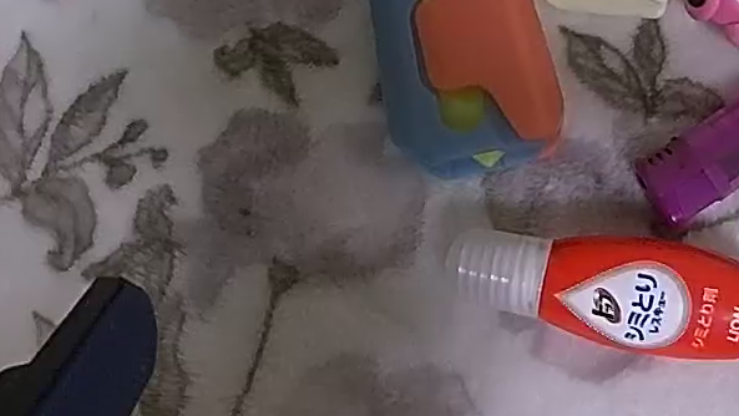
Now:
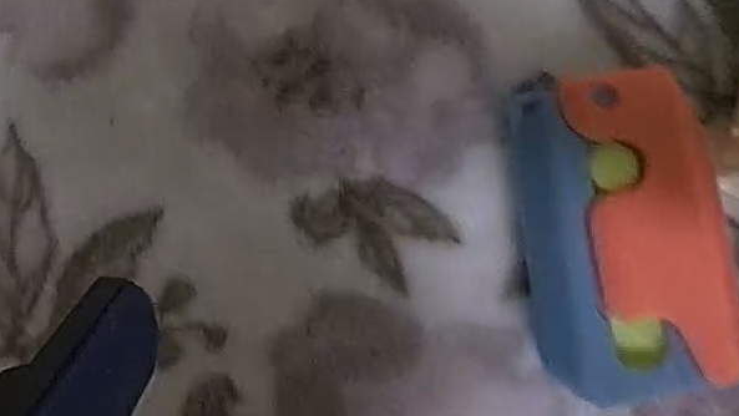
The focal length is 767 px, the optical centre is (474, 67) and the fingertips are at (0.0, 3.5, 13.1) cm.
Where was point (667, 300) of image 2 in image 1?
[479, 72]
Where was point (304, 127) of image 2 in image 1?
out of view
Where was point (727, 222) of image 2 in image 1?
[554, 26]
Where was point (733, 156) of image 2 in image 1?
out of view
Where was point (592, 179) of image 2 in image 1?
out of view
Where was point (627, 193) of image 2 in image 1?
out of view
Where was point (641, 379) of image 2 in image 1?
[462, 138]
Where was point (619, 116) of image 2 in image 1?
out of view
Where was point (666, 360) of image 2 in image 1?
[483, 121]
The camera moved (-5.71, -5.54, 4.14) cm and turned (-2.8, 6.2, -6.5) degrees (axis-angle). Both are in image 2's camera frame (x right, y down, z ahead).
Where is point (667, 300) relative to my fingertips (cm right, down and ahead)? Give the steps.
Match in image 1: (479, 72)
Lens distortion: significant, but it mostly cancels in the depth
Without the rotation = (479, 72) rotated by (2.8, -6.2, 6.5) degrees = (397, 30)
Parallax in x = 397 - 667 = -270 px
Pixels from centre = 397 - 474 = -77 px
Depth = (focal length * move right - pixels from centre * move ahead) / parallax = (767 * (-5.71) - (-77) * 4.14) / (-270) = (-4379.57 - (-318.78)) / (-270) = -4060.79 / (-270) = 15.0 cm
Right of the camera: about 4.0 cm
Down from the camera: about 4.8 cm
Offset = (right, down, depth) - fingertips = (4.0, 4.8, 15.0) - (0.0, 3.5, 13.1) = (4.0, 1.3, 1.9) cm
If I closed now, would that point be between the fingertips? maybe
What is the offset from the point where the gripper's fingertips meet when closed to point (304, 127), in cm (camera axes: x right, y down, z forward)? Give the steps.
Match in image 1: out of view, so can't triangulate
Depth: about 17.3 cm
Right of the camera = (x - centre x) * depth / focal length = (304 - 474) * 17.3 / 767 = -3.8 cm
Down from the camera = (y - centre y) * depth / focal length = (127 - 67) * 17.3 / 767 = 1.4 cm
Offset = (right, down, depth) - fingertips = (-3.8, 1.4, 17.3) - (0.0, 3.5, 13.1) = (-3.8, -2.1, 4.2) cm
If I closed now, would that point be between the fingertips? no
